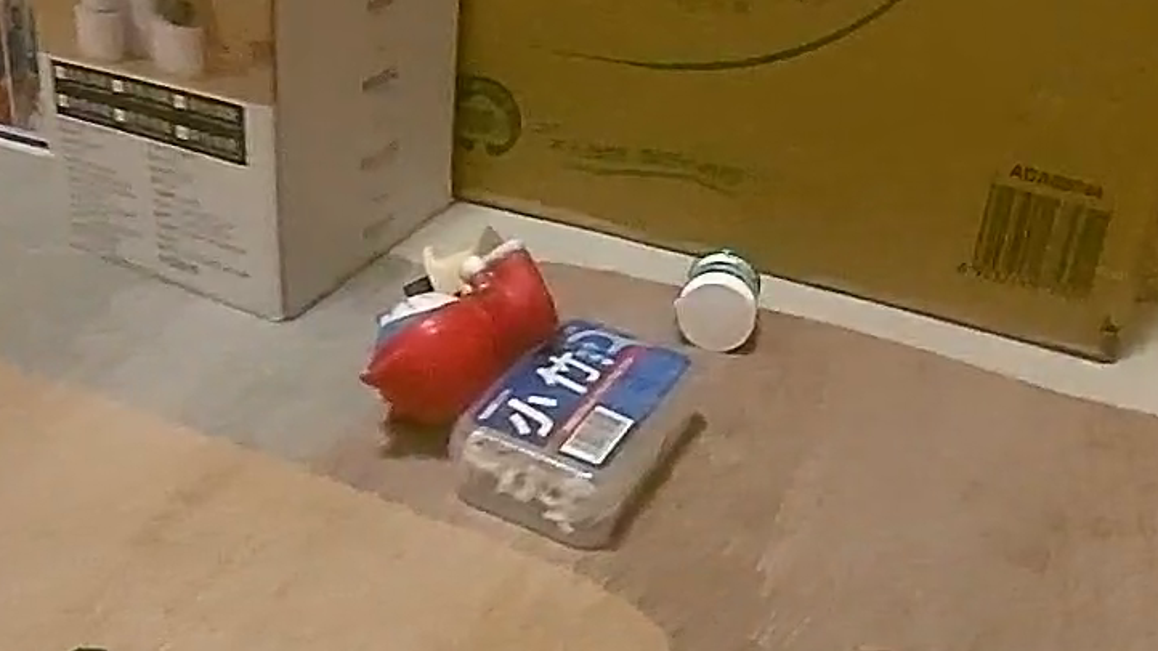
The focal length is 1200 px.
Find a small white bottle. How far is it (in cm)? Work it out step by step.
Location: (717, 299)
Endpoints: (717, 250), (717, 353)
Span in pixels = 353 − 250 = 103 px
Physical span ≈ 4.1 cm
Distance from the camera = focal length × physical span ÷ span in pixels = 1200 × 4.1 ÷ 103 = 47.8 cm
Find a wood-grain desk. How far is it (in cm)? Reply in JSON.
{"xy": [921, 515], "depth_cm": 38.8}
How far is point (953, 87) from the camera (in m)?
0.442
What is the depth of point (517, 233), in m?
0.542
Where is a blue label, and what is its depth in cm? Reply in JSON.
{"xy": [578, 428], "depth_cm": 37.2}
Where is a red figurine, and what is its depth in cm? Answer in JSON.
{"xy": [461, 342], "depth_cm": 38.5}
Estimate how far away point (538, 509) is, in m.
0.370
